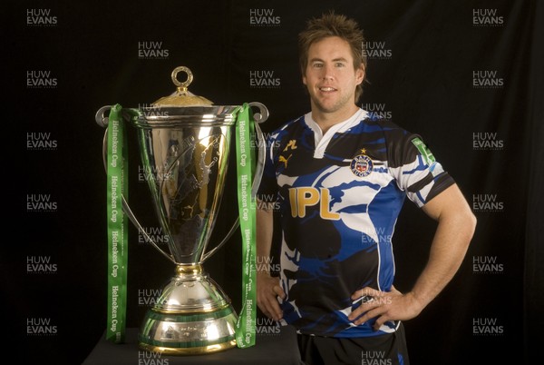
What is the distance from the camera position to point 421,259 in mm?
2451

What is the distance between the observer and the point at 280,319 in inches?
85.4

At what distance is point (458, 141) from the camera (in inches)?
95.1

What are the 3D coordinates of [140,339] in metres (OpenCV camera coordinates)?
(-0.28, 0.33, 1.45)

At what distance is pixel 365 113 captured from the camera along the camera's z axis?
215cm

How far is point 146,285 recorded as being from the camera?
2527 millimetres

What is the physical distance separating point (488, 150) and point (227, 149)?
4.11ft

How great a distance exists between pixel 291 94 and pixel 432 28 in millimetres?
542

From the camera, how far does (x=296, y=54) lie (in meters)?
2.42

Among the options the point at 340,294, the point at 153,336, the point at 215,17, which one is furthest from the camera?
the point at 215,17

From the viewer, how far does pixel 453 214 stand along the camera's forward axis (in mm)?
2084

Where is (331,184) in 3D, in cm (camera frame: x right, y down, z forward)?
(18, 1, 204)

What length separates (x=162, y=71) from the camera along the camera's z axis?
246 cm

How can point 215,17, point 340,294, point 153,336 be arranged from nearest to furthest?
point 153,336
point 340,294
point 215,17

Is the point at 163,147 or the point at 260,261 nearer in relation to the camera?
the point at 163,147

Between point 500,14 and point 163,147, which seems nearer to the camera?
point 163,147

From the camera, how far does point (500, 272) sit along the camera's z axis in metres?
2.43

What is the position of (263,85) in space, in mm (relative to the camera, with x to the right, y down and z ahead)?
(-31, -344, 2434)

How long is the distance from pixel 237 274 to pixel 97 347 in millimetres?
1076

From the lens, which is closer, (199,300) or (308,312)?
(199,300)

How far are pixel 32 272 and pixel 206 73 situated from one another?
97cm

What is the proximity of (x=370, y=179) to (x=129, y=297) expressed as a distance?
1065 millimetres

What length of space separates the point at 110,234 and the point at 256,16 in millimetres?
1179
